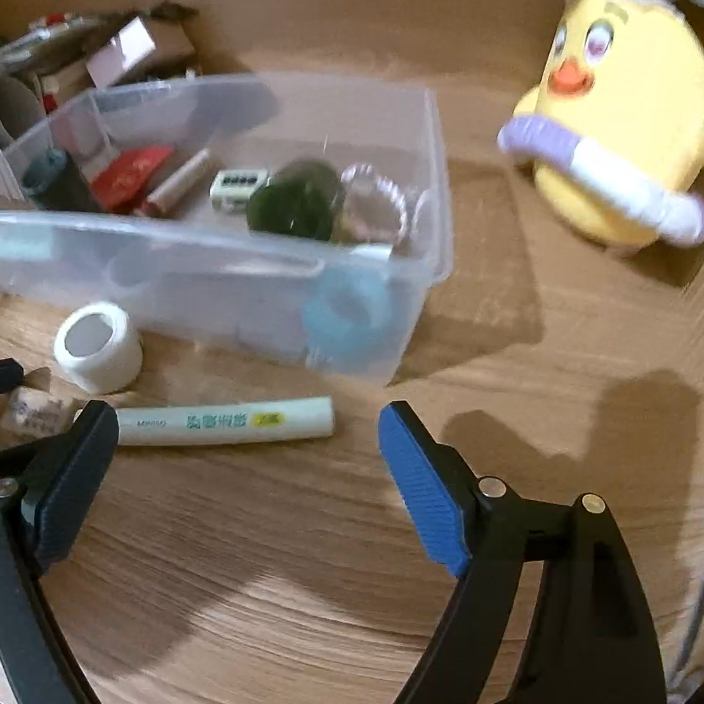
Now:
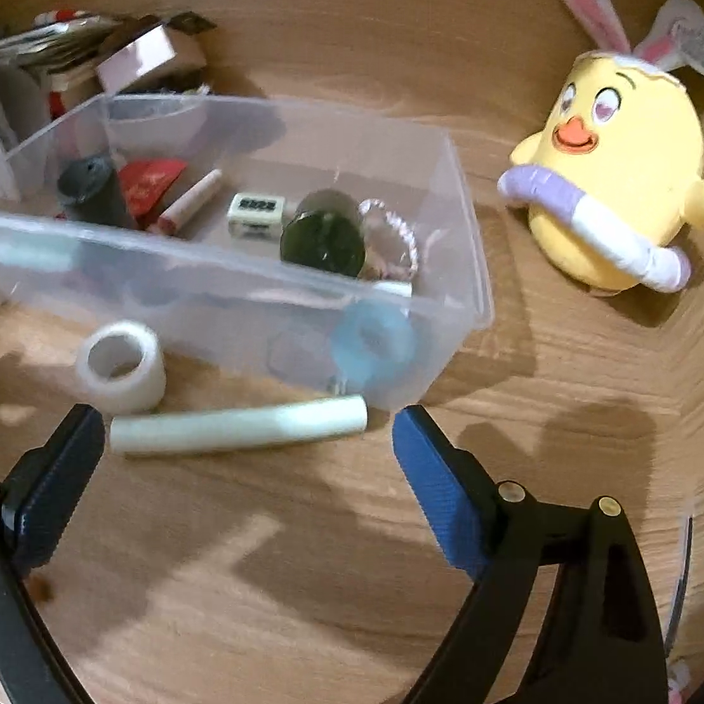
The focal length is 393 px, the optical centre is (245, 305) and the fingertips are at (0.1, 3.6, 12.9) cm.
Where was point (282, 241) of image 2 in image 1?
[249, 212]
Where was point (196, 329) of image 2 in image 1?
[173, 307]
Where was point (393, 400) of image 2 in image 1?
[372, 370]
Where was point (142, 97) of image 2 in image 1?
[128, 88]
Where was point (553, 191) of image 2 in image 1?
[549, 139]
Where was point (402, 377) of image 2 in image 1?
[378, 344]
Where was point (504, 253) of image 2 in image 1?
[508, 213]
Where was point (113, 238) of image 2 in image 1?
[92, 224]
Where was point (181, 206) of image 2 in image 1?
[167, 189]
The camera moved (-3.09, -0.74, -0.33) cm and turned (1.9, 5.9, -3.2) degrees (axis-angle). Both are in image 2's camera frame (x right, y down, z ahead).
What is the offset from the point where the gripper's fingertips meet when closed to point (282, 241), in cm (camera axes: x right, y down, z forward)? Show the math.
Same point in image 1: (249, 212)
Lens distortion: small
Without the rotation = (249, 212) rotated by (-1.9, -5.9, 3.2) degrees = (213, 225)
Parallax in x = 213 - 282 = -69 px
Pixels from centre = 213 - 245 = -32 px
Depth = (focal length * move right - pixels from centre * move ahead) / parallax = (393 * (-3.09) - (-32) * (-0.33)) / (-69) = (-1214.37 - 10.56) / (-69) = -1224.93 / (-69) = 17.8 cm
Right of the camera = (x - centre x) * depth / focal length = (282 - 245) * 17.8 / 393 = 1.7 cm
Down from the camera = (y - centre y) * depth / focal length = (241 - 305) * 17.8 / 393 = -2.9 cm
Offset = (right, down, depth) - fingertips = (1.7, -2.9, 17.8) - (0.1, 3.6, 12.9) = (1.6, -6.5, 4.9) cm
Between the fingers? no
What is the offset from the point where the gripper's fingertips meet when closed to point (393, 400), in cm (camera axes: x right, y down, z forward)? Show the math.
Same point in image 1: (372, 370)
Lens distortion: too large to triangulate
Depth ≈ 15.8 cm
Right of the camera ≈ 6.4 cm
Down from the camera ≈ 4.1 cm
Offset = (right, down, depth) - fingertips = (6.4, 4.1, 15.8) - (0.1, 3.6, 12.9) = (6.3, 0.5, 2.9) cm
Between the fingers? no
